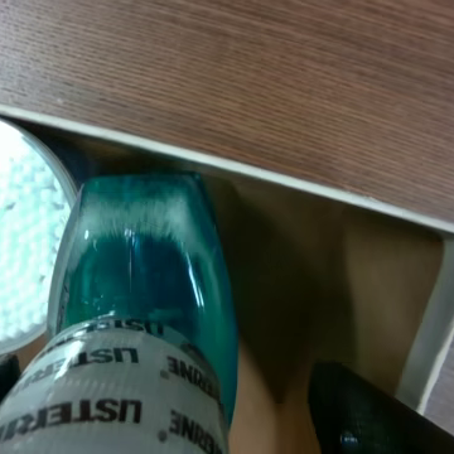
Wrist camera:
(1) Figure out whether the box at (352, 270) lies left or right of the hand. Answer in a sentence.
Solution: Compared with the jaws, the box is off to the right.
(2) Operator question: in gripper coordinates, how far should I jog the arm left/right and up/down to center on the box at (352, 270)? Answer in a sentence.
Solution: The in-plane displacement from the gripper axis to the box at (352, 270) amounts to 8.8cm to the right and 3.4cm down.
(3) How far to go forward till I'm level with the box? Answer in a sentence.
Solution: Along the gripper's pointing direction, the box lies ahead of the fingertips by 10.6cm.
